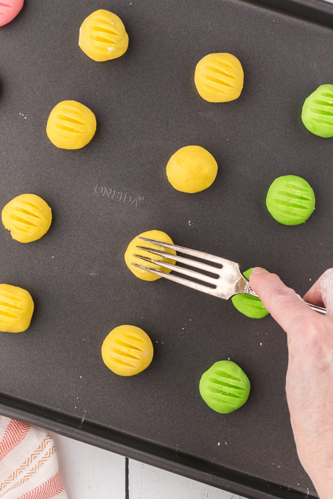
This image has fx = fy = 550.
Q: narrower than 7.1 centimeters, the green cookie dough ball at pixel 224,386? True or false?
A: True.
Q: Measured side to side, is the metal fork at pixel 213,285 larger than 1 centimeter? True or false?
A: True.
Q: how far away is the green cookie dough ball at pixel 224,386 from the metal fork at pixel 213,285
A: 6.9 centimeters.
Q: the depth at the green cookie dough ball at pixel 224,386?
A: 36.6 centimeters.
